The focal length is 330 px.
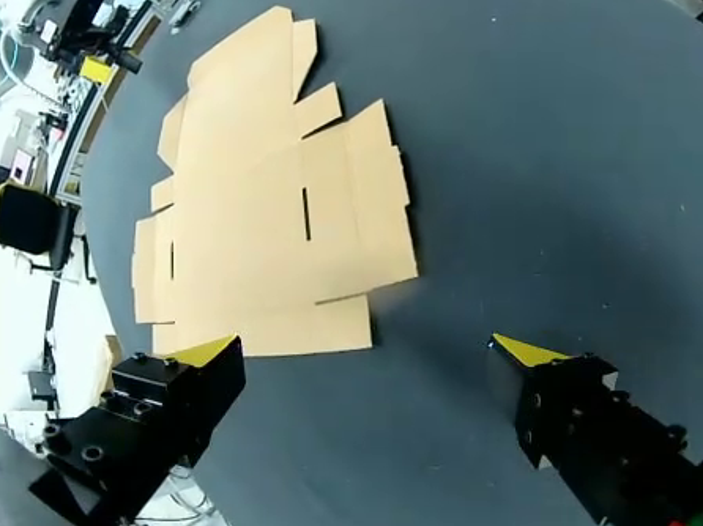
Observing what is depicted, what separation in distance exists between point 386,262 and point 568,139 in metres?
0.150

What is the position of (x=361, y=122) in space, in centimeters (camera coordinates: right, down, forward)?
(0.7, -11.1, 24.7)

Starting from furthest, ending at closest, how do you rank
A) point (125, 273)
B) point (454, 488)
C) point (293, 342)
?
point (125, 273)
point (293, 342)
point (454, 488)

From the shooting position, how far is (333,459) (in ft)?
0.744

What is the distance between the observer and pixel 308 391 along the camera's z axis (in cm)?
24.3

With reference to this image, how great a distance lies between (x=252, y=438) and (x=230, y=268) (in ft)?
0.522

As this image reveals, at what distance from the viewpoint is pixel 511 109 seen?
0.193m

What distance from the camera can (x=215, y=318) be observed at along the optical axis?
297 millimetres

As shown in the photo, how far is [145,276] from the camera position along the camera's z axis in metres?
0.371

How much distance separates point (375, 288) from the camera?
0.743 feet

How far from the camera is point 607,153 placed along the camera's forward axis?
0.524 feet

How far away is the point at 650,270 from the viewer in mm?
142

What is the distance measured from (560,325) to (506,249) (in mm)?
59

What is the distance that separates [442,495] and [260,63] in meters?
0.444

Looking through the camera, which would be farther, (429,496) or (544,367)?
(429,496)

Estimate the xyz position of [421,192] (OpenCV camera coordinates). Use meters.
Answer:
(0.048, -0.047, 0.219)

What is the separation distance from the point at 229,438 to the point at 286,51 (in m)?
0.405

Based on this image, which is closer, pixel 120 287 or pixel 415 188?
pixel 415 188

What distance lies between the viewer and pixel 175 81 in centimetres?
42.3

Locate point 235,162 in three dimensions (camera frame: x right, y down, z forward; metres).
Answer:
(-0.118, -0.098, 0.311)

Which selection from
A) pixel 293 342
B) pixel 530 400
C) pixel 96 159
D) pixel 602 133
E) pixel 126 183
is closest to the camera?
pixel 530 400

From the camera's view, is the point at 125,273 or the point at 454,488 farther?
the point at 125,273

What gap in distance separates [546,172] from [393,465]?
22.5cm
